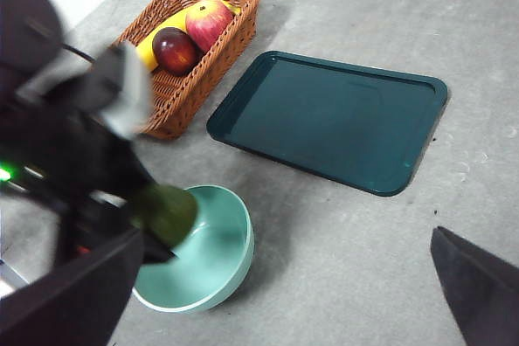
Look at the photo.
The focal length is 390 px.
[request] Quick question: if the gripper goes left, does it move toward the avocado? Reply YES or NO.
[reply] YES
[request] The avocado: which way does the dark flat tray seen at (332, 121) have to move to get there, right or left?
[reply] left
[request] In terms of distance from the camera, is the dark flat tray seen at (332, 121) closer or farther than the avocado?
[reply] farther
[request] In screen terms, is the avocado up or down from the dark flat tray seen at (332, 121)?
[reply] down
